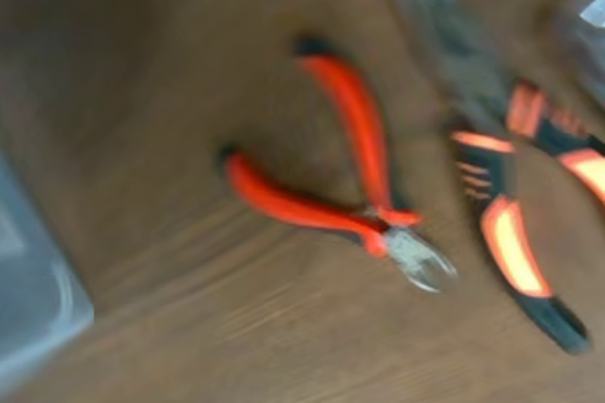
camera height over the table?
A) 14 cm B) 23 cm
B)

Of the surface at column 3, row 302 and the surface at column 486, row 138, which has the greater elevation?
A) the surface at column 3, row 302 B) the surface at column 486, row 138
A)

